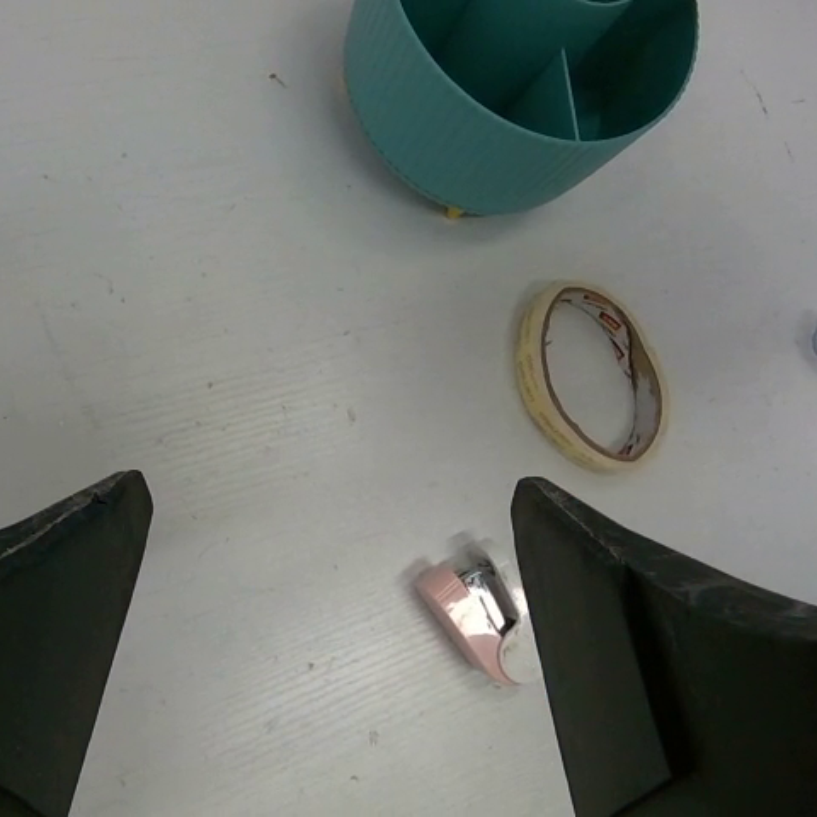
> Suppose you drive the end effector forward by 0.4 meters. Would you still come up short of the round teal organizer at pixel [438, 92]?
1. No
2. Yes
1
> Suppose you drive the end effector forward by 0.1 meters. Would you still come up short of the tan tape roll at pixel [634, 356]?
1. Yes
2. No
1
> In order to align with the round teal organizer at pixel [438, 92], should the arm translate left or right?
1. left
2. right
2
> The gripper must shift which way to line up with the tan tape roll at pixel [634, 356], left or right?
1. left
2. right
2
